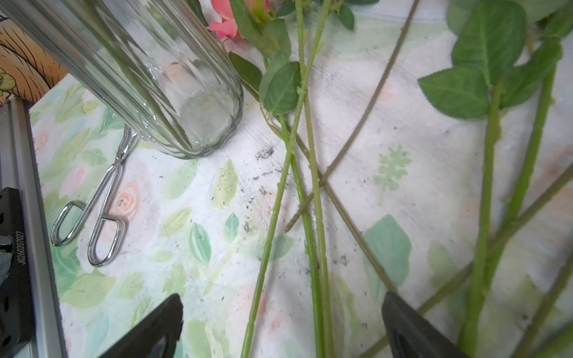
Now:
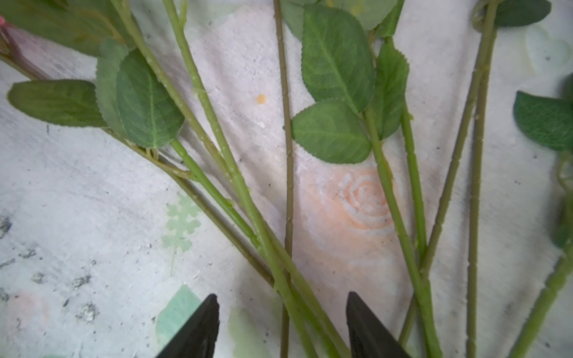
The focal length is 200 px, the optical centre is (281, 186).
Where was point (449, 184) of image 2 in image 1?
out of view
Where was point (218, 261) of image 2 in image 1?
[420, 203]
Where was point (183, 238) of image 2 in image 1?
[391, 180]
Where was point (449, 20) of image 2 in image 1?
out of view
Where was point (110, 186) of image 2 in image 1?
[339, 137]
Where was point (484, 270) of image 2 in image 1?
out of view
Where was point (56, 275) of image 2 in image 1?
[296, 186]
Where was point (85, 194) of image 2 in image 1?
[321, 140]
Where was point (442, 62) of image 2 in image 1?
out of view
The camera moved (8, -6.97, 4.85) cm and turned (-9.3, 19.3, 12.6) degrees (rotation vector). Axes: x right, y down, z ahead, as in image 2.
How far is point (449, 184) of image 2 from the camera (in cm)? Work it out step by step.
In image 1: out of view, so can't triangulate
Estimated depth ≈ 12.0 cm
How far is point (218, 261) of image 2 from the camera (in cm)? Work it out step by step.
In image 1: (420, 203)
Lens distortion: small
Without the rotation = (420, 203) rotated by (9.3, -19.3, -12.6) degrees = (335, 151)
Parallax in x = 335 − 218 = 117 px
Pixels from centre = 335 − 281 = 54 px
Depth = (focal length × move right − pixels from centre × move ahead) ÷ parallax = (200 × 8 − 54 × 4.85) ÷ 117 = (1600 − 261.9) ÷ 117 = 1338.1 ÷ 117 = 11.4 cm
